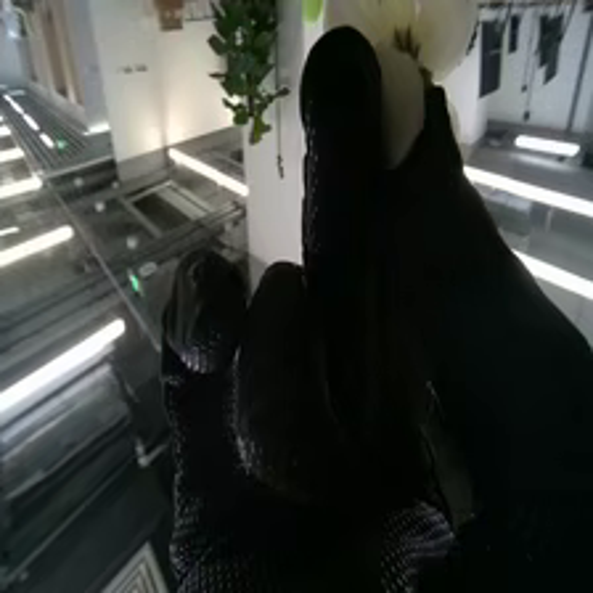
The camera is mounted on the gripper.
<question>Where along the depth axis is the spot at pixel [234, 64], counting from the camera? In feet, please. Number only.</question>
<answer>9.1</answer>
